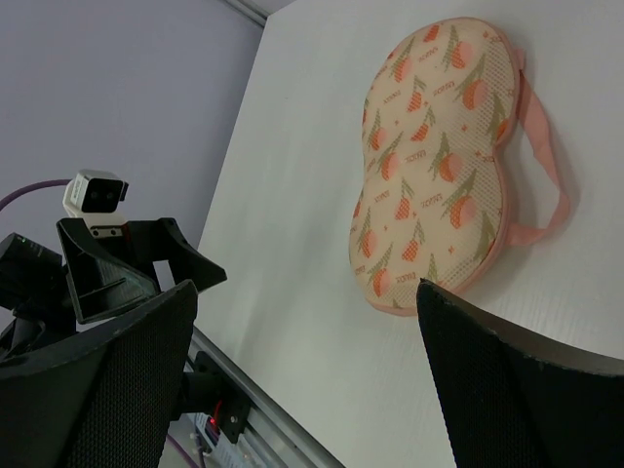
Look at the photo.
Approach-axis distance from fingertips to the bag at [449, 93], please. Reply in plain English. The forward distance from the fingertips along the gripper's pointing direction to the bag is 10.5 inches.
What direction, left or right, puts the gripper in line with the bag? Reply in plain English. To center on the bag, the arm must translate right.
